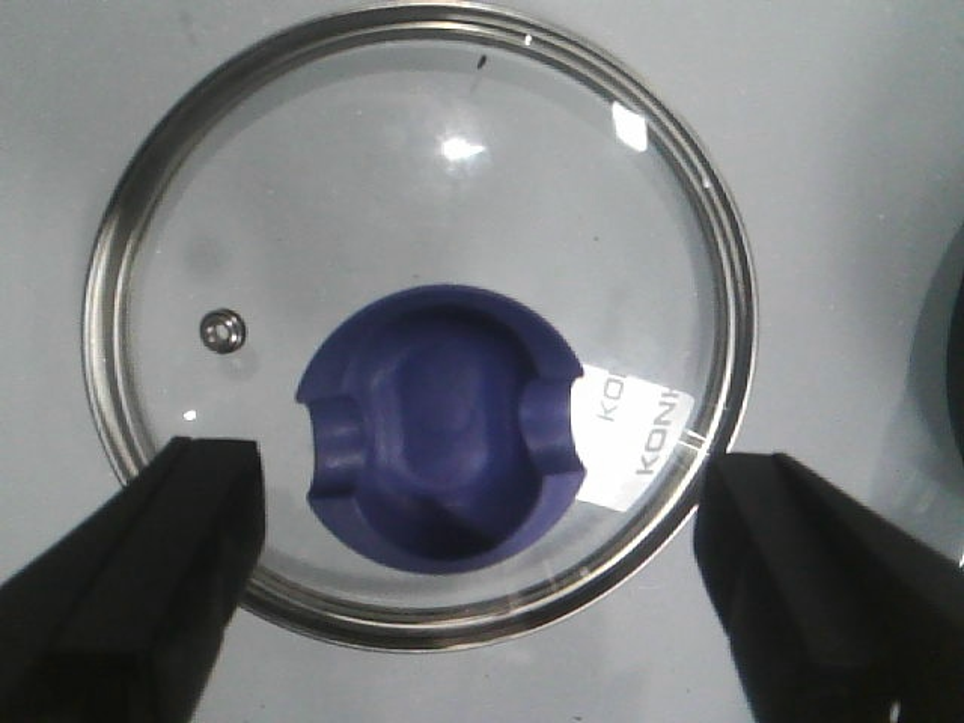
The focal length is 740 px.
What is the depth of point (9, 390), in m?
0.18
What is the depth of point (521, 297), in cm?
19.7
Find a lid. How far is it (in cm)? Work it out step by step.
Position in the image: (419, 252)
Edge pixels: (193, 90), (652, 554)
Size in pixels = √((652 − 193)² + (554 − 90)²) = 653 px
Real size ≈ 17.2 cm
Distance = focal length × real size / size in pixels = 740 × 17.2 / 653 = 19.5 cm
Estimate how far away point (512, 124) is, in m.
0.18
